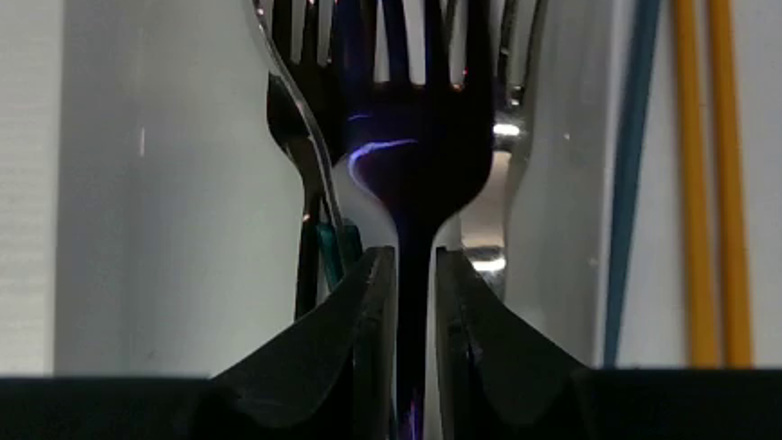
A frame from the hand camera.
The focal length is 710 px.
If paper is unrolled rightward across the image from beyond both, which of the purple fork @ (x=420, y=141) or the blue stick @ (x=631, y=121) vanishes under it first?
The purple fork.
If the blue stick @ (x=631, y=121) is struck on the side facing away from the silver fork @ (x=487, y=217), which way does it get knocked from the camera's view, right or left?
Left.
